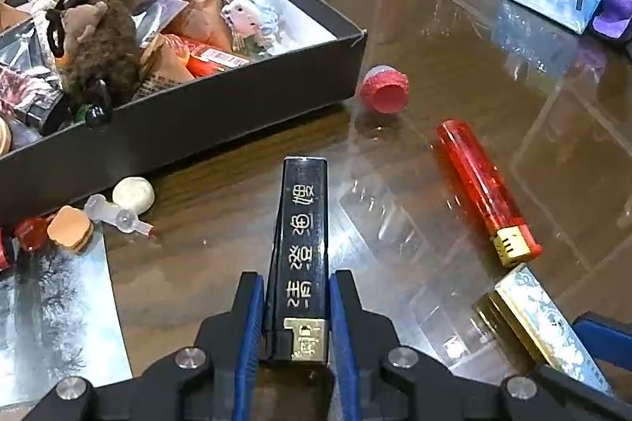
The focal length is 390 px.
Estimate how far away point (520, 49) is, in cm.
27.5
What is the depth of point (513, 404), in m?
0.061
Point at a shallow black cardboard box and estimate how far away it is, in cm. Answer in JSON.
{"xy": [179, 123], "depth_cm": 15.8}
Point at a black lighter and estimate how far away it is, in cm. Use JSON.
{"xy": [297, 282], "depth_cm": 12.0}
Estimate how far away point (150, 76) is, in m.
0.148
